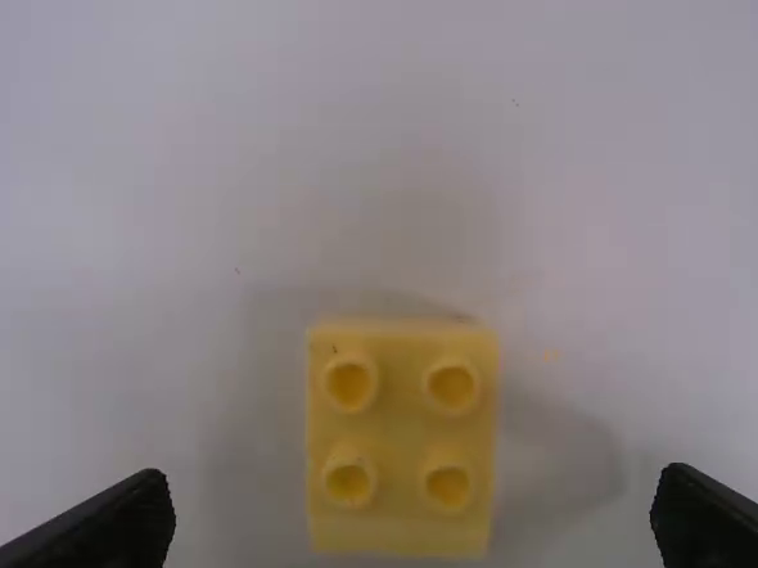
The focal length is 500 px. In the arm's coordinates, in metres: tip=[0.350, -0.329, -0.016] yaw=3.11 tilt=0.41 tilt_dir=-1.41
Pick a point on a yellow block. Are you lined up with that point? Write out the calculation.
Yellow block: at (402, 391)
Going straight down, the gripper lands at: (414, 495)
Offset right in the picture ~ -0.001 m
Offset up in the picture ~ 0.022 m
Picture right, in the arm's axes = (cos(yaw), sin(yaw)) = (cos(3.11), sin(3.11)) = (-1.000, 0.032)
Picture up, in the arm's axes = (-sin(yaw), cos(yaw)) = (-0.032, -1.000)
Move = offset right * picture right + offset up * picture up = -0.001 * (-1.000, 0.032) + 0.022 * (-0.032, -1.000) = (0.000, -0.022) m
Target = tip + move = (0.350, -0.329) + (0.000, -0.022) = (0.350, -0.351) m
Length of the move = sqrt(0.000**2 + (-0.022)**2) = 0.022 m
Lined up (within 0.02 m)? 0.022 >= 0.02, so no
